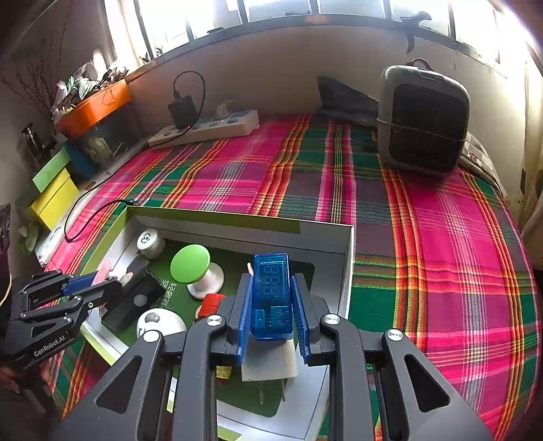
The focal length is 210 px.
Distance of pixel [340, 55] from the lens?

Its depth is about 10.5 in.

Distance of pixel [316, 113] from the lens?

Its depth is about 14.6 in.

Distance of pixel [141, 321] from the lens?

Its depth is about 4.9 in.

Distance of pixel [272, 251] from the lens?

Its depth is about 6.7 in.

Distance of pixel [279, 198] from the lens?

Its depth is about 8.6 in.

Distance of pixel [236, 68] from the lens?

Its depth is about 13.4 in.

